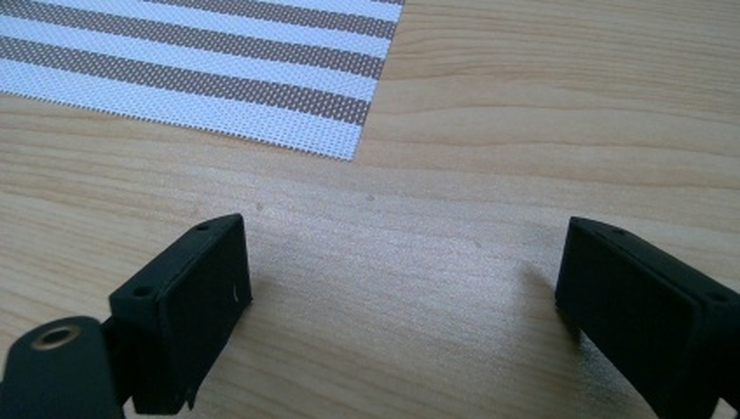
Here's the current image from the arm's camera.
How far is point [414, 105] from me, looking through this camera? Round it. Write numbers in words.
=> thirteen centimetres
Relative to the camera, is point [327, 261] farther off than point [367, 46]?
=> nope
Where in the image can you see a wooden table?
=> [489, 175]
